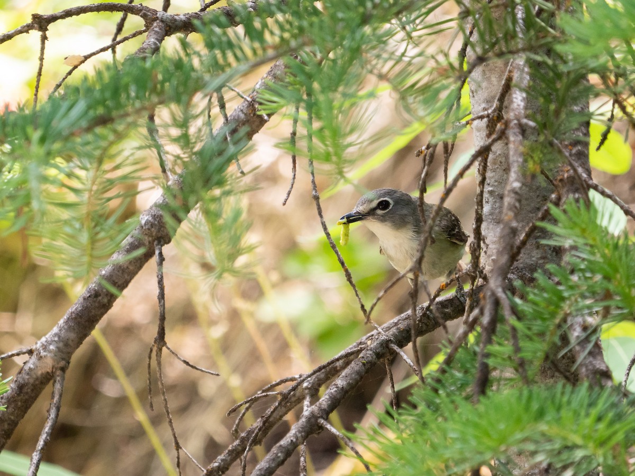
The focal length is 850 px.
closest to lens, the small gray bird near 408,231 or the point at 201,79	The point at 201,79.
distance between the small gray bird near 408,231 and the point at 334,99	21.9 cm.
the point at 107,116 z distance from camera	22.0 cm.
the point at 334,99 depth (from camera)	22.2 cm.
